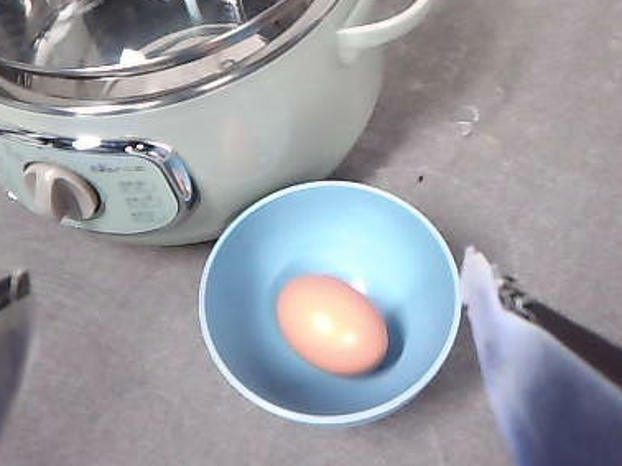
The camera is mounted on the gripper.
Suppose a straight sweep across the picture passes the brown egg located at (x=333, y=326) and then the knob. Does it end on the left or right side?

left

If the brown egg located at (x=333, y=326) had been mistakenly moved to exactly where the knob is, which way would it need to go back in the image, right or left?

right

